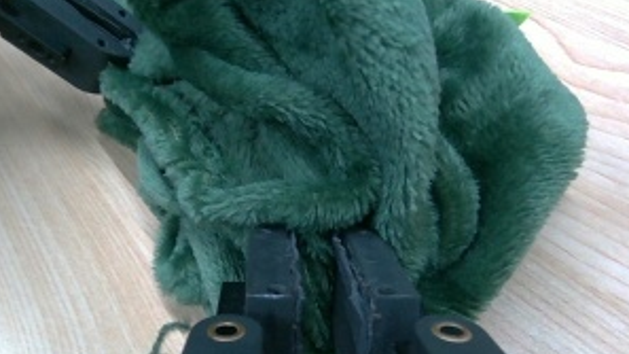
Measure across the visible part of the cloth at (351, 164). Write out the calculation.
Actual size ≈ 11.8 cm
Edge pixels: (138, 164), (579, 164)
Size in the image = 579 − 138 = 441 px
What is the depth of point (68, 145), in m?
0.19
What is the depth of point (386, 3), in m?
0.09
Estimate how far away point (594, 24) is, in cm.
17.3
